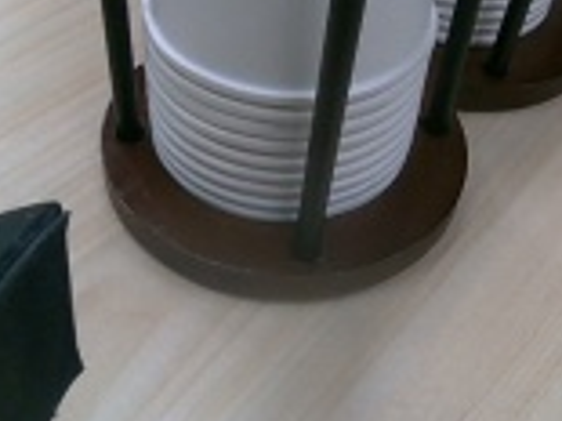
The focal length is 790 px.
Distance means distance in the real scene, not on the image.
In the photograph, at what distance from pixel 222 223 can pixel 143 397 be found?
4.8 cm

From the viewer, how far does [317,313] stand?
0.672ft

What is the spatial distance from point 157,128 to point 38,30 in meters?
0.094

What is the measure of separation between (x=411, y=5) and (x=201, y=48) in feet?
0.159

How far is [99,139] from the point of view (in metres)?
0.242

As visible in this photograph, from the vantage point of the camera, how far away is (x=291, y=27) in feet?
0.547

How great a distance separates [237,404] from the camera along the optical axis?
187 mm

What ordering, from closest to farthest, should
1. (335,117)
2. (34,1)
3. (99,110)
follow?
(335,117)
(99,110)
(34,1)

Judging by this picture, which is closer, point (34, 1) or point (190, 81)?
point (190, 81)

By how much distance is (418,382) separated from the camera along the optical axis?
19.4 centimetres

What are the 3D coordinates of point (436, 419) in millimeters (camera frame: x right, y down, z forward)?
(37, 50, 188)

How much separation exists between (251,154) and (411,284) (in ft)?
0.192

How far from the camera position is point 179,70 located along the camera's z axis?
7.21 inches

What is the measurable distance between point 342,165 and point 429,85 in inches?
2.64

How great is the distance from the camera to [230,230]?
20.4cm

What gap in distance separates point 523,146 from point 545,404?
9.2cm

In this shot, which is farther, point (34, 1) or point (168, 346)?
point (34, 1)

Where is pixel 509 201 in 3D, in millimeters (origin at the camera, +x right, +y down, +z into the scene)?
(69, -3, 237)

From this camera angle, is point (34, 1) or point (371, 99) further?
point (34, 1)

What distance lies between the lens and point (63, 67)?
10.35 inches

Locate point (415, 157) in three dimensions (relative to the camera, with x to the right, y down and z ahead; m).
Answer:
(0.039, -0.015, 0.229)

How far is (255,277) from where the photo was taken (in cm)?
19.8

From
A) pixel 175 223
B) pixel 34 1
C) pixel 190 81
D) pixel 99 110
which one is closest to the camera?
pixel 190 81
